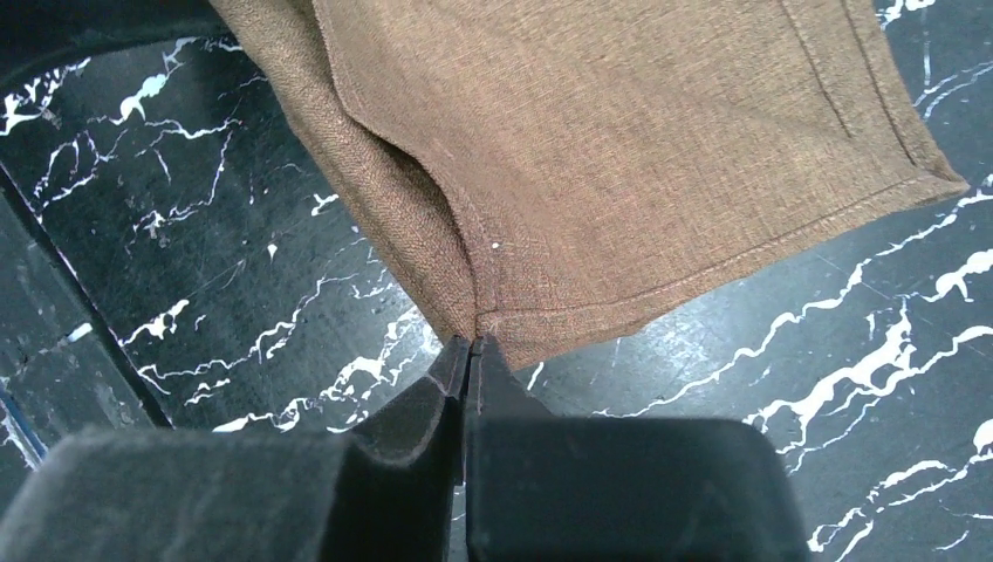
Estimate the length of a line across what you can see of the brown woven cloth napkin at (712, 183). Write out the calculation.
Physical size ≈ 25.4 cm
Edge pixels: (331, 183), (961, 183)
Size in the image = 961 - 331 = 630 px
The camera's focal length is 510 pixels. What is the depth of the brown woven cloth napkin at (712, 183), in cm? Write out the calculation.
Depth = focal length · physical size / size in the image = 510 · 25.4 / 630 = 20.6 cm
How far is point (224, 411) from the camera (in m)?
0.255
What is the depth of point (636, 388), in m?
0.236
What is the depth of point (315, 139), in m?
0.189
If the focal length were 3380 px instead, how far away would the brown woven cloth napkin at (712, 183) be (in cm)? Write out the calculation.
Depth = focal length · physical size / size in the image = 3380 · 25.4 / 630 = 136.3 cm
